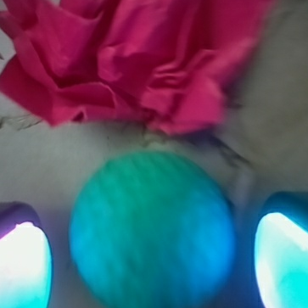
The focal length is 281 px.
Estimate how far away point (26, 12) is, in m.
0.057
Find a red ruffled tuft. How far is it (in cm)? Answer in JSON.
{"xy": [133, 42], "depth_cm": 5.4}
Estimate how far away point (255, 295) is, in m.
0.079
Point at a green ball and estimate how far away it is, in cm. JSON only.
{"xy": [151, 233], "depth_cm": 5.5}
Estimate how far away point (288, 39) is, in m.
0.079
